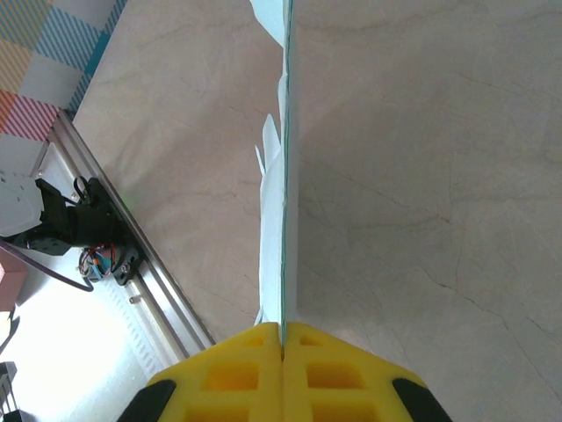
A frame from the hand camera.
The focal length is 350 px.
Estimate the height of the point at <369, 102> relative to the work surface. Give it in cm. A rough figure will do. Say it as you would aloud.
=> Zero centimetres
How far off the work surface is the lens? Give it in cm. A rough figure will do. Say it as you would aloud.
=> Thirty-two centimetres
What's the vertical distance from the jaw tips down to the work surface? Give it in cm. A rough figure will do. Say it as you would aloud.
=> Twenty-four centimetres
